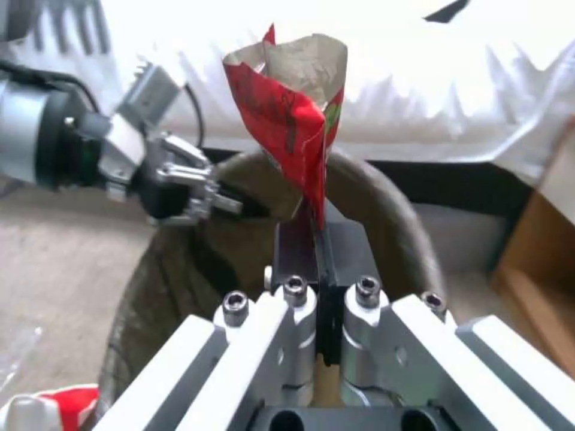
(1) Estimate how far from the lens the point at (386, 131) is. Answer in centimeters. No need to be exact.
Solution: The point at (386, 131) sits about 71 cm away.
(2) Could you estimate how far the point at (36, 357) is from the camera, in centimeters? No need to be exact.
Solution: Somewhere near 62 cm.
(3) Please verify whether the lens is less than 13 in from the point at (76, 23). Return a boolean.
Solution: false
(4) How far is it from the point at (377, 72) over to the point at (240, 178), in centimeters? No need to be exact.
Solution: Looks like 46 cm.
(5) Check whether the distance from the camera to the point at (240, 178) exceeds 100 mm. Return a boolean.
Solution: true
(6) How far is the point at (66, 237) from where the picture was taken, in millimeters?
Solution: 845 mm from the camera.
